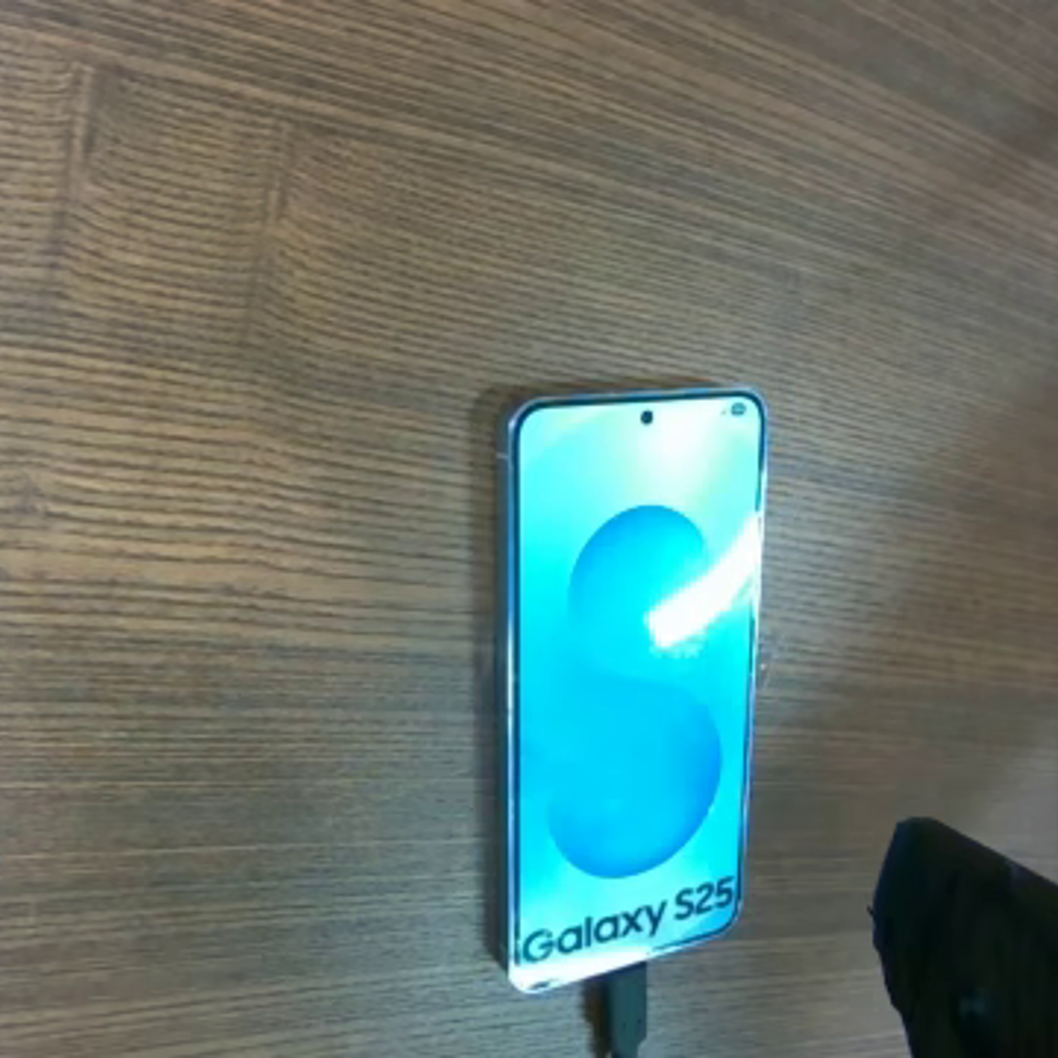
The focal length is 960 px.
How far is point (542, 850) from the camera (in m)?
0.227
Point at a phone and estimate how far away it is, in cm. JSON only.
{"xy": [633, 465], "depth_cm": 21.7}
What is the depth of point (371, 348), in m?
0.197
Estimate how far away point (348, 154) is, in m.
0.188
